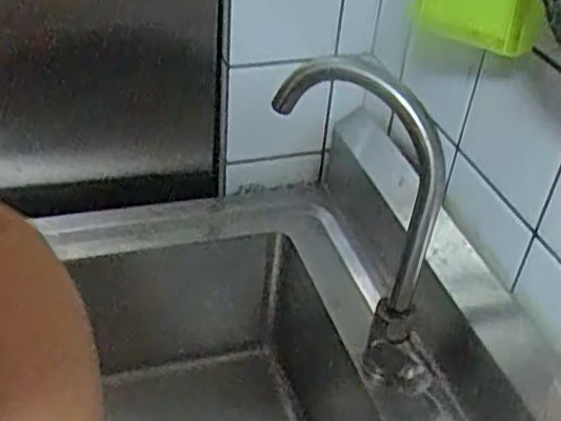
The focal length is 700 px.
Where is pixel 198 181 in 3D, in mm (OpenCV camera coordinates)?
(-114, -40, 966)

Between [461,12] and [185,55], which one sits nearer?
[461,12]

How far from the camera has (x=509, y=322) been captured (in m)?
0.703

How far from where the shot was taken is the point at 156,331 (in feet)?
3.609

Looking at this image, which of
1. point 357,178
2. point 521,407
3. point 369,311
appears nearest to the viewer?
point 521,407

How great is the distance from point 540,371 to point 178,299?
55.7 cm

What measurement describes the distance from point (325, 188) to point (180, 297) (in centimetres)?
27.5

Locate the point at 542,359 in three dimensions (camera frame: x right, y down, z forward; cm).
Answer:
(24.5, 13.9, 66.3)

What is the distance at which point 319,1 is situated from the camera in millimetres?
853

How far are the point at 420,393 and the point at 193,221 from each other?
1.204ft

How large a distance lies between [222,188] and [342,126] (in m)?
0.190

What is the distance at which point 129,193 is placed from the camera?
0.949m

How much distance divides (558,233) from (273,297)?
390 millimetres

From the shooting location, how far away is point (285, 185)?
39.76 inches

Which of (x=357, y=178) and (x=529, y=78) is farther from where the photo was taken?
(x=357, y=178)

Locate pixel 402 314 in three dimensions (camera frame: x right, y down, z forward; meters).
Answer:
(0.120, 0.102, 0.692)

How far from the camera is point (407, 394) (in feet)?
2.419

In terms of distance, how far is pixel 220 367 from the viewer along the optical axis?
1.066 meters

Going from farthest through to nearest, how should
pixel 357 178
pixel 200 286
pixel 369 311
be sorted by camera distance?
pixel 200 286
pixel 357 178
pixel 369 311

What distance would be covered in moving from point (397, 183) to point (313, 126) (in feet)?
0.564

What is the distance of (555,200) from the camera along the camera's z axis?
699 mm

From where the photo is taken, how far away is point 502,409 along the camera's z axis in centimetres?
68.6

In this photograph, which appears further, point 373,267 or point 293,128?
point 293,128
